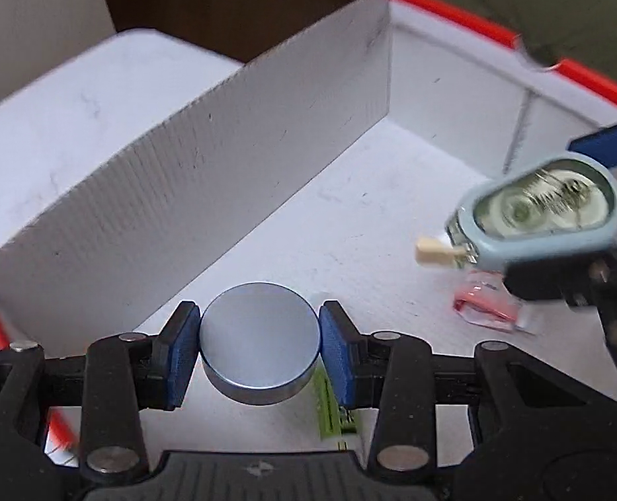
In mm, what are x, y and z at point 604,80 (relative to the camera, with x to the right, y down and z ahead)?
(149, -78, 202)

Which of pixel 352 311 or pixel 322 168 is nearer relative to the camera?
pixel 352 311

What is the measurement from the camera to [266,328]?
0.149m

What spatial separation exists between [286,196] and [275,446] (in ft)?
0.500

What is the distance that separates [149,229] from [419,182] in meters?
0.171

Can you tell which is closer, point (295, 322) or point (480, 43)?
point (295, 322)

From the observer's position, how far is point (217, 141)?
235 mm

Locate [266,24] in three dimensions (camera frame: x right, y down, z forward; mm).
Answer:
(-151, -873, 1770)

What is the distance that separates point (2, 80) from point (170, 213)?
3.394 feet

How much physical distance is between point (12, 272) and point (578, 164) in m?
0.240

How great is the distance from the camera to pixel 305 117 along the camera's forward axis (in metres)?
0.277

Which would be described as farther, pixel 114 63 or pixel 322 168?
pixel 114 63

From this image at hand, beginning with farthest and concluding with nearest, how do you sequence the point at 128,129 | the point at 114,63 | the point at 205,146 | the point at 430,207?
1. the point at 114,63
2. the point at 128,129
3. the point at 430,207
4. the point at 205,146

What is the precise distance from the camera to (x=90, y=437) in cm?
6.5

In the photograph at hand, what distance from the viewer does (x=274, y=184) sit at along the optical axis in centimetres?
29.0

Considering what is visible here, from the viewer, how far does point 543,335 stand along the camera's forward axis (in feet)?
0.808

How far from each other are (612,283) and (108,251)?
202 mm

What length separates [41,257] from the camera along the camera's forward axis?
185 millimetres

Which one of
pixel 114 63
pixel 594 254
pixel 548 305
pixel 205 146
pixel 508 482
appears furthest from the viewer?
pixel 114 63

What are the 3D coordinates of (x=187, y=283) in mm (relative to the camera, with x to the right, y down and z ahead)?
(-69, 19, 277)

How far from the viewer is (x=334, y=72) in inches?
10.67

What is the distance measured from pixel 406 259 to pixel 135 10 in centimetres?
212.4

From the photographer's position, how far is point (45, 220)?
17.8cm
